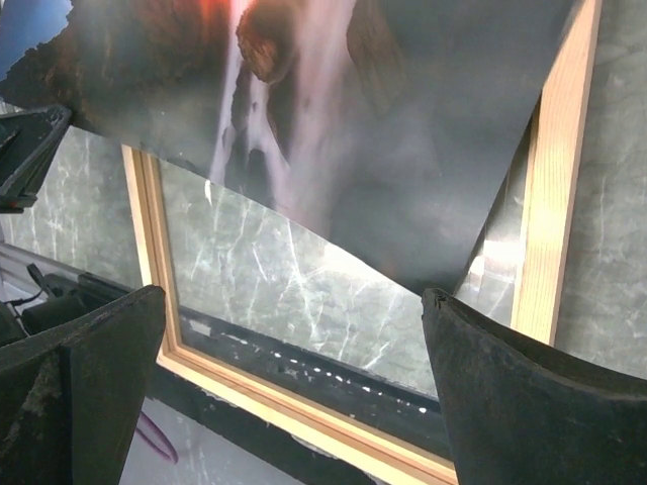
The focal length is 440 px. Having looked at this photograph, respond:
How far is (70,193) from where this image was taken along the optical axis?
49.2 cm

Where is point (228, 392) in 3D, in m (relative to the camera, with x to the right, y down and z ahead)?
(-0.080, 0.127, 0.369)

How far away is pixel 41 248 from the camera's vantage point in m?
0.58

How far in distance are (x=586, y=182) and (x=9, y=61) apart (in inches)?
17.41

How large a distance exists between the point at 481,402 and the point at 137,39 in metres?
0.33

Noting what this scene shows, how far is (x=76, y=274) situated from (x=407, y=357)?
1.467ft

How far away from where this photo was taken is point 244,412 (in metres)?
0.39

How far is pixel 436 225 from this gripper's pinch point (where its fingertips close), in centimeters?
12.1

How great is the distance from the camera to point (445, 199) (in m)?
0.23

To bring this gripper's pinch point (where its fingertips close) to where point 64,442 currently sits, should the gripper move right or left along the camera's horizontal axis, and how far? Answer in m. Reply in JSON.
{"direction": "left", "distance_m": 0.042}

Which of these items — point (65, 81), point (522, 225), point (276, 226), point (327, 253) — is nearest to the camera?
point (522, 225)

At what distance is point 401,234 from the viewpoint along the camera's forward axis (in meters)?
0.26

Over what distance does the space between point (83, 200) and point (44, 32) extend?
0.605 ft

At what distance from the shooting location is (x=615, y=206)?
0.19m

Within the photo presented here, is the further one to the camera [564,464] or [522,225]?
[522,225]

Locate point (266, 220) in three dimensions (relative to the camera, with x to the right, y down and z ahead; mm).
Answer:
(-42, -16, 319)

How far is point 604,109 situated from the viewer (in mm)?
187

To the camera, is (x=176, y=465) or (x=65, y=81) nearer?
(x=65, y=81)

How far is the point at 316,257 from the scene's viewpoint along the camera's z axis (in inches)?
11.81

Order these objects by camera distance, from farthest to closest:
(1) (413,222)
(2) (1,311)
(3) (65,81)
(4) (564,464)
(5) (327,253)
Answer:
1. (2) (1,311)
2. (3) (65,81)
3. (5) (327,253)
4. (1) (413,222)
5. (4) (564,464)

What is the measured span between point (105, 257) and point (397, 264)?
1.186 ft

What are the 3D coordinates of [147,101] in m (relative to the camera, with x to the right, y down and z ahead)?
(-0.135, -0.108, 0.329)

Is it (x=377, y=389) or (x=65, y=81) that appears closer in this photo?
(x=377, y=389)

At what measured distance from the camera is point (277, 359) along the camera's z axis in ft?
1.15

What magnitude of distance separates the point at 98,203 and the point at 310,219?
0.29m

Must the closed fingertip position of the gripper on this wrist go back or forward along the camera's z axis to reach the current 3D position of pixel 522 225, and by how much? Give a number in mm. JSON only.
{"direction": "forward", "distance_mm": 65}

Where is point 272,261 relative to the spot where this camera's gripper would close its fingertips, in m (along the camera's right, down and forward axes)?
(-0.027, -0.004, 0.177)
